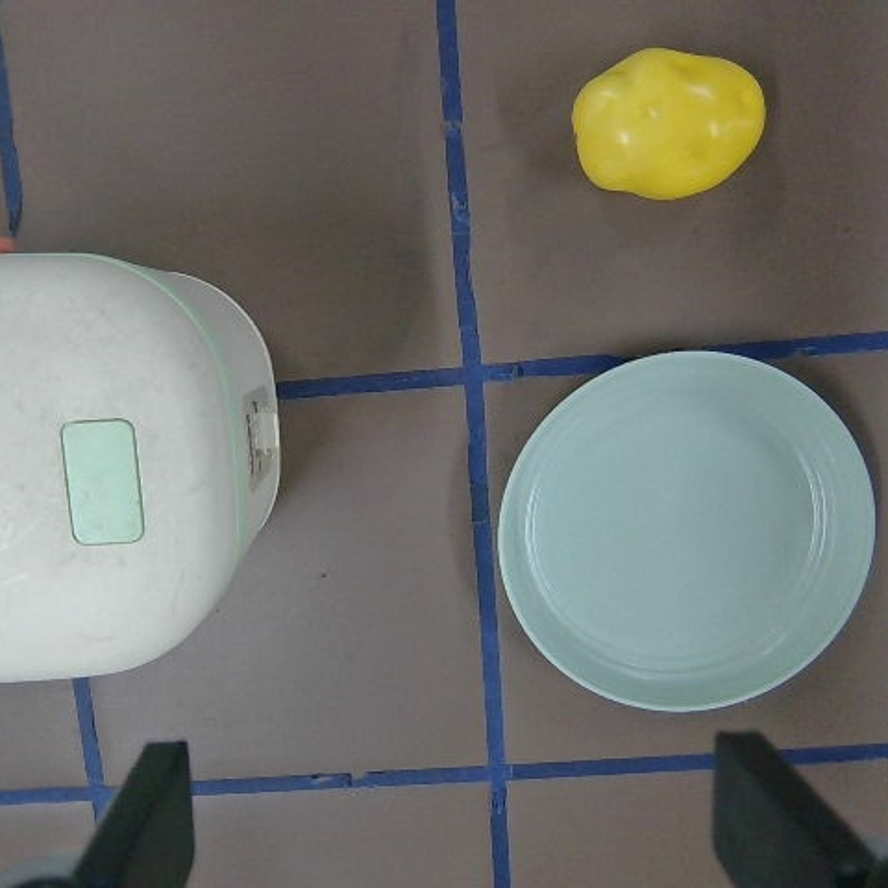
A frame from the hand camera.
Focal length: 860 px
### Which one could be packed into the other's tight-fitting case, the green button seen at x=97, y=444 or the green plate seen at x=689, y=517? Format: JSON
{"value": "the green button"}

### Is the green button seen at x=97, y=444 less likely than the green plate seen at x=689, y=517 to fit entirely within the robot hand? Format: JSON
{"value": "no"}

